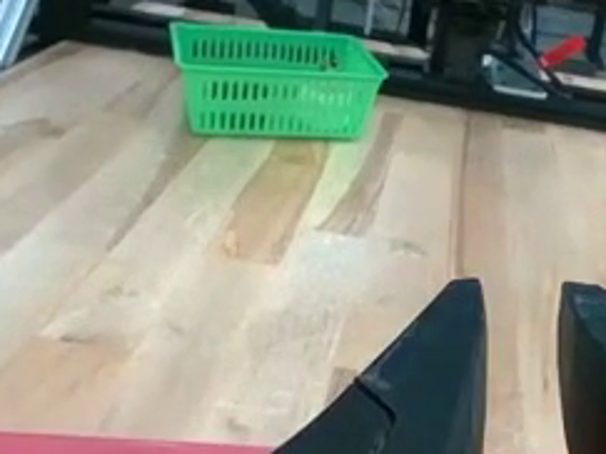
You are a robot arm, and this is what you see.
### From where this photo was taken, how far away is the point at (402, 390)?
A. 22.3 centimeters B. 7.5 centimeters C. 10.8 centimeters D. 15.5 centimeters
B

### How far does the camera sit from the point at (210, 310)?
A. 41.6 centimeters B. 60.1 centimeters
A

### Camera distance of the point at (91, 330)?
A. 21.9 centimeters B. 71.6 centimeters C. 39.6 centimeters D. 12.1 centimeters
C

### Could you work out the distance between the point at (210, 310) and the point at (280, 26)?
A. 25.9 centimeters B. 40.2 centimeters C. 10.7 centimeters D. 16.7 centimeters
B

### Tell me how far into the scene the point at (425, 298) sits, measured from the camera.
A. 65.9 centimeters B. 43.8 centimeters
B

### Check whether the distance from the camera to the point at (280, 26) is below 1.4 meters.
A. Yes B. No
A

